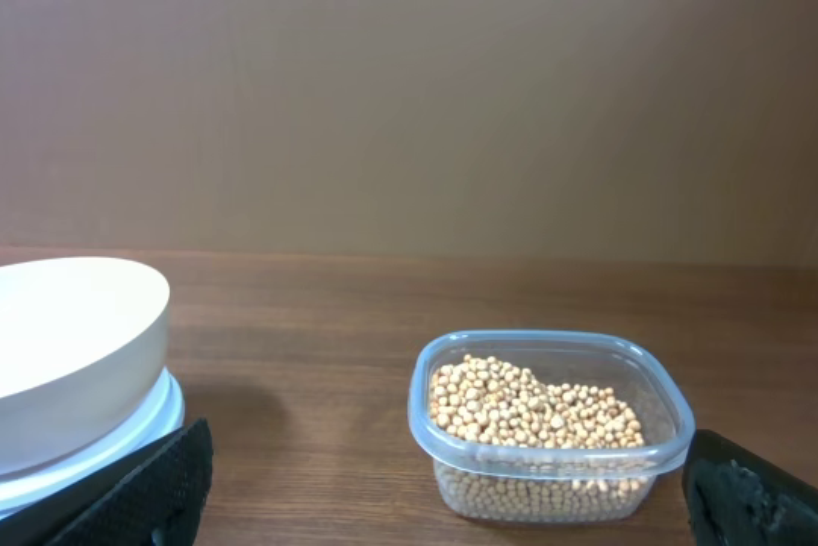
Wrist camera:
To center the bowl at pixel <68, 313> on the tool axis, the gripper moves 28.0cm to the left and 10.3cm down.
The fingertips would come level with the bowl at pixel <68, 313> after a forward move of 23.7cm.
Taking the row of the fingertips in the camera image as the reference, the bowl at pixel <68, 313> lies above it.
